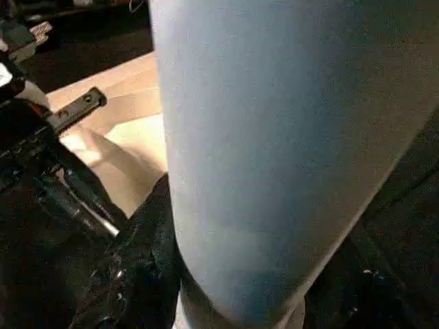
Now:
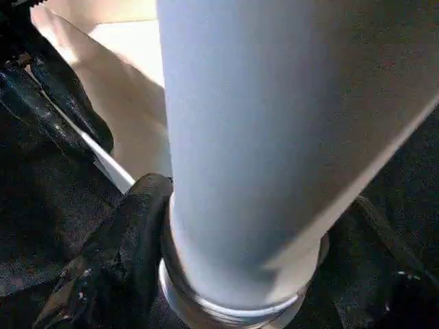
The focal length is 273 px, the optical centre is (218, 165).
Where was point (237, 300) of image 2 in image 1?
out of view
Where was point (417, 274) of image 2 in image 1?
on the gripper
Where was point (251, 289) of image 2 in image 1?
out of view
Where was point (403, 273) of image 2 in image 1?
on the gripper
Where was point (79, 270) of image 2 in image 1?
on the gripper
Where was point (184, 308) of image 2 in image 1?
out of view
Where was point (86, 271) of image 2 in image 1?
on the gripper
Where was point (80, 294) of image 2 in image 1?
on the gripper
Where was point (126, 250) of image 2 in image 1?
on the gripper
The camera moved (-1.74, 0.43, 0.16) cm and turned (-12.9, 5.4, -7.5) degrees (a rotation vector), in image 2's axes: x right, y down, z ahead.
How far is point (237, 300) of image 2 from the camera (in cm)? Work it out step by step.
In image 1: out of view, so can't triangulate
Estimated depth: about 7.8 cm
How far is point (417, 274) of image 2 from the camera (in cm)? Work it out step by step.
In image 1: it moves with the camera, so can't triangulate
Estimated depth: about 6.0 cm
